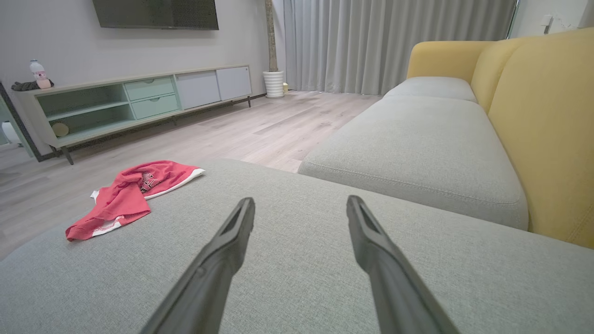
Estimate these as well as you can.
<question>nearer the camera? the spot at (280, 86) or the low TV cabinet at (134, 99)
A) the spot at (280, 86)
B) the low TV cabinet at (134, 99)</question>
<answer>B</answer>
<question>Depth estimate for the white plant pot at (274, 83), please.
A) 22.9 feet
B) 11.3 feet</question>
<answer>B</answer>
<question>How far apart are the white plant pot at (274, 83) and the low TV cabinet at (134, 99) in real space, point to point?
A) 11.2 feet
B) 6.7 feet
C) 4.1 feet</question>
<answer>B</answer>
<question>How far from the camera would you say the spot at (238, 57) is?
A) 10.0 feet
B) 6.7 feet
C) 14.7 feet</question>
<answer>A</answer>
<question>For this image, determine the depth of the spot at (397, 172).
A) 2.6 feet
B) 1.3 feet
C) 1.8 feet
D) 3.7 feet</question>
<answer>C</answer>
